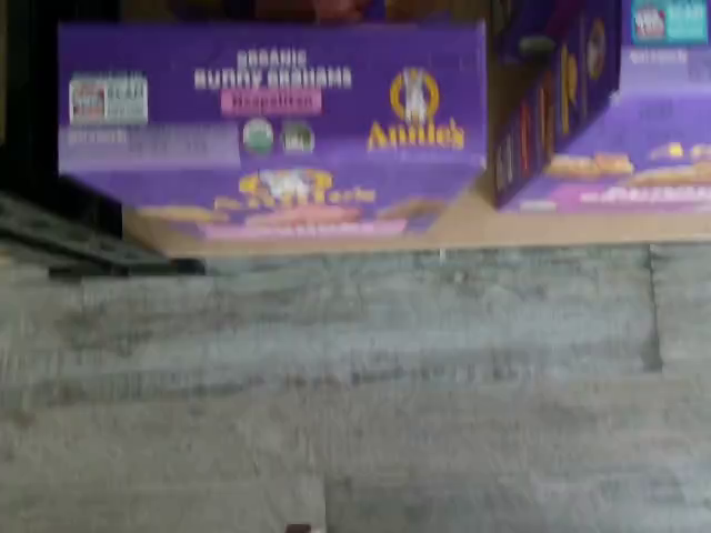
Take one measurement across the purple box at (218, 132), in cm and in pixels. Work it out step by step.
True span ~ 13.5 cm
Endpoints: (59, 132), (486, 132)
Apparent span = 486 - 59 = 427 px
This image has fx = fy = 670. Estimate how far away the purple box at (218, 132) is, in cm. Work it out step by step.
Distance from the camera = focal length * true span / apparent span = 670 * 13.5 / 427 = 21.2 cm
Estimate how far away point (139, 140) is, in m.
0.212
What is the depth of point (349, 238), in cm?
39.4
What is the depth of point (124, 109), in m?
0.212
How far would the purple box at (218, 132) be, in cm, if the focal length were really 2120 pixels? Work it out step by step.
Distance from the camera = focal length * true span / apparent span = 2120 * 13.5 / 427 = 67.0 cm
